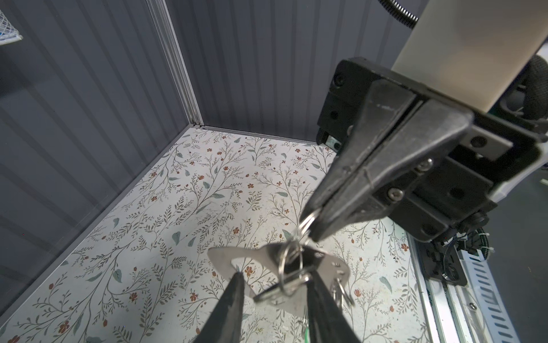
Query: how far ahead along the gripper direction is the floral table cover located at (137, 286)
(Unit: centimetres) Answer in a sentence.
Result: The floral table cover located at (137, 286) lies ahead of the gripper tips, along the gripper axis, by 17.9 cm.
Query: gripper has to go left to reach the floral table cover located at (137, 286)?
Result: Yes.
